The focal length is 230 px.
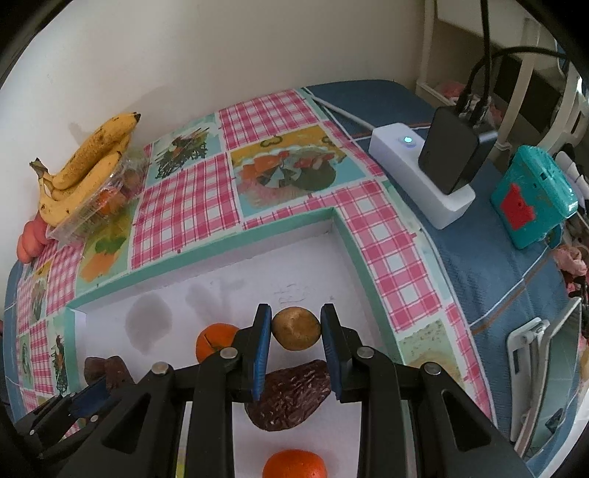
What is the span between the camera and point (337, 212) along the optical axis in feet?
0.465

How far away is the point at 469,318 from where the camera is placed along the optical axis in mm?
131

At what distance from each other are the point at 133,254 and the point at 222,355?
0.588ft

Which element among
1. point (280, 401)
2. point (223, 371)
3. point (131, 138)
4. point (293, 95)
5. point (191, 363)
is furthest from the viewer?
point (293, 95)

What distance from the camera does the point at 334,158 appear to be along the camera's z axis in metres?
0.205

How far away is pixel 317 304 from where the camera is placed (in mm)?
149

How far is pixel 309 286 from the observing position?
15.5 centimetres

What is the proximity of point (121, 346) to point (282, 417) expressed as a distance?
0.161m

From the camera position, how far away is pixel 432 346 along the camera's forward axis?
129 mm

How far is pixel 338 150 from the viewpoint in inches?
8.47

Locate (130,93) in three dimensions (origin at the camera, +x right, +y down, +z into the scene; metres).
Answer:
(-0.250, -0.244, 0.211)

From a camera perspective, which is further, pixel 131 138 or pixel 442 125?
pixel 131 138

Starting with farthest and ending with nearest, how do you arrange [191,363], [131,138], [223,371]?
[131,138]
[191,363]
[223,371]

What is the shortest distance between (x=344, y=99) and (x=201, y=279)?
30.5cm

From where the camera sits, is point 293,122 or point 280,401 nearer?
point 280,401

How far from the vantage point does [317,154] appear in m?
0.214

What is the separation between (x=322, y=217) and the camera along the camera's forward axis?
151 millimetres

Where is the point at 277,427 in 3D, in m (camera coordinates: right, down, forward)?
(-0.009, 0.095, 0.096)

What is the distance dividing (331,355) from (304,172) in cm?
16.3

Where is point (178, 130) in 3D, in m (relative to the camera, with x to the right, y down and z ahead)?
(-0.184, -0.195, 0.288)

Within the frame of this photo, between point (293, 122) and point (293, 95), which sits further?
point (293, 95)

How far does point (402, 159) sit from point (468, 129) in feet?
0.254

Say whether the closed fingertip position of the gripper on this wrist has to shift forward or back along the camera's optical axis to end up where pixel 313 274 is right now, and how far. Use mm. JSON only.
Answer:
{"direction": "forward", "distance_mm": 29}

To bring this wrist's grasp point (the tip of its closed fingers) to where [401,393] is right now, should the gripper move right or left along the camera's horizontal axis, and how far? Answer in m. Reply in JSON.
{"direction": "right", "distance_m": 0.037}

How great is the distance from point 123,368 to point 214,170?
0.716 ft

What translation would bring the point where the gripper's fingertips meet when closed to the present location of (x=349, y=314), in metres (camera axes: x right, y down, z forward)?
(0.037, 0.005, 0.015)

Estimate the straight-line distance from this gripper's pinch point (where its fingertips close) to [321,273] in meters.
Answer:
0.040
